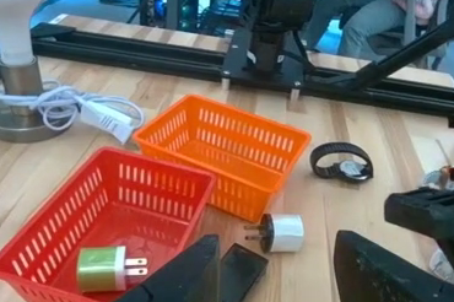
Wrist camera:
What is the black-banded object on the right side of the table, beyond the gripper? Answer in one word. Watch
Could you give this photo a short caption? Two plastic baskets, plug adapters and a wristwatch sit on a wooden table in front of a robot gripper.
depth of the white plug at pixel (282, 233)
Answer in cm. Just the number. 35.2
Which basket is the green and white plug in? The green and white plug is in the red basket.
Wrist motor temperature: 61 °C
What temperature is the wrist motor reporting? 61 °C
